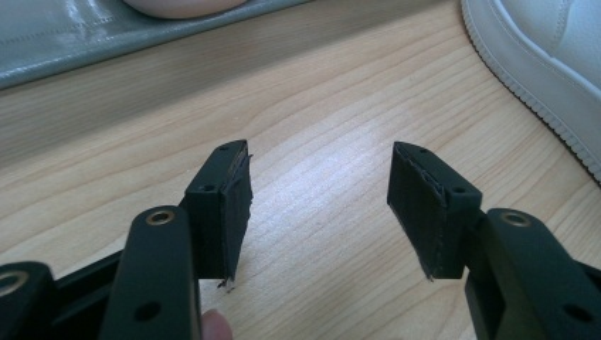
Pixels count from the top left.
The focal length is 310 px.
**Compared with pixel x=217, y=38, is pixel x=309, y=162 closer to the camera?**
yes

**Give me the range from the camera to pixel x=33, y=238. Reply in plain English.**
About 4.8 inches.

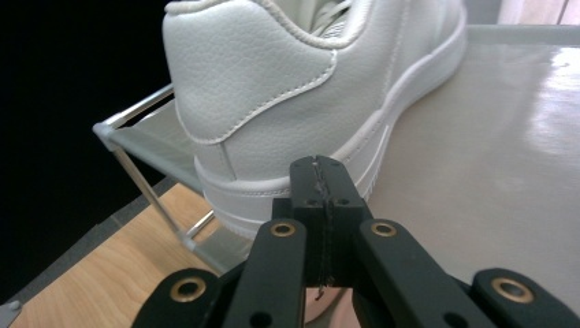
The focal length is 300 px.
**Compared with pixel x=112, y=200, is pixel x=443, y=99 closer to the camera?**
yes

**Give me the range from the camera to pixel x=556, y=29. Reply in plain English.**
About 8.6 inches.

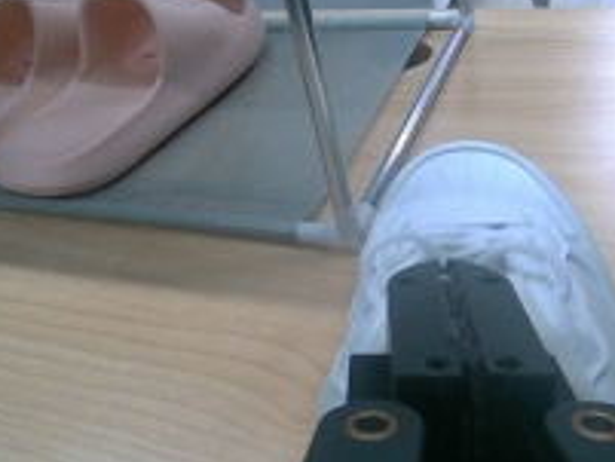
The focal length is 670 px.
**Compared with pixel x=243, y=432, is pixel x=50, y=264 closer to the camera?**
no

**Give me the range from the camera to pixel x=96, y=341. Reply in plain English.**
About 13.2 inches.

